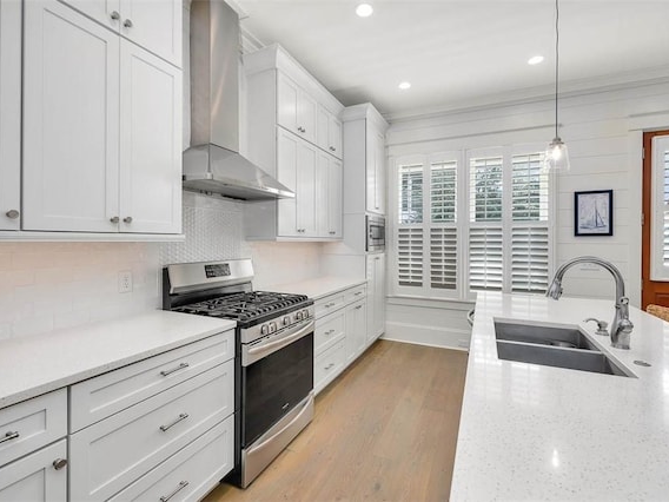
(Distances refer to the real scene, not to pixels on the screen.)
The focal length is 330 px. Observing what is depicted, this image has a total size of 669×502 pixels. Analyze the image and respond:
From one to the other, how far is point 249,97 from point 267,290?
1.64 meters

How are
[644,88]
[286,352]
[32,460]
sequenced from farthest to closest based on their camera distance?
[644,88] > [286,352] > [32,460]

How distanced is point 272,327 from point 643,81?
413 centimetres

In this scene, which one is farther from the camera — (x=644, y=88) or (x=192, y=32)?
(x=644, y=88)

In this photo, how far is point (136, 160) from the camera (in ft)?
5.25

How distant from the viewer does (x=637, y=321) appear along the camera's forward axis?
1.79 meters

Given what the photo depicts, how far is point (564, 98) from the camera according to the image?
3.47 meters

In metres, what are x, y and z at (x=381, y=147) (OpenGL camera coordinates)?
(0.58, 1.28, -4.12)

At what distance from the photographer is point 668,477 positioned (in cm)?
62

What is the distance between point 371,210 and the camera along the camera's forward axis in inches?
149

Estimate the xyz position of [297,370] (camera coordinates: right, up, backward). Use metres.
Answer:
(-0.25, -0.82, -2.26)

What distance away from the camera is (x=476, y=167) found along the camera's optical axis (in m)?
3.82

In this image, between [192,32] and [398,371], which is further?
[398,371]

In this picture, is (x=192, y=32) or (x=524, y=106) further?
(x=524, y=106)

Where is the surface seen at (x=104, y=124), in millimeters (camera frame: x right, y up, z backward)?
(-1009, 555, -1453)

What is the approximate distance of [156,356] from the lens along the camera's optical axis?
4.51 feet

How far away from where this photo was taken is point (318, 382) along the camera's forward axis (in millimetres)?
2688

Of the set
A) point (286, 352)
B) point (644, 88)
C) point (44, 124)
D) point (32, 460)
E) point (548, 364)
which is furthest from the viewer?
point (644, 88)

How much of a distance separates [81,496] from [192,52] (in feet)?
7.78

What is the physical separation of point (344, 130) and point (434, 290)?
2185 millimetres

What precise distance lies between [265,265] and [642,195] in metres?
3.73

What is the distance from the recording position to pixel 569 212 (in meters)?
3.48

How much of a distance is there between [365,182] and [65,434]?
3.15 metres
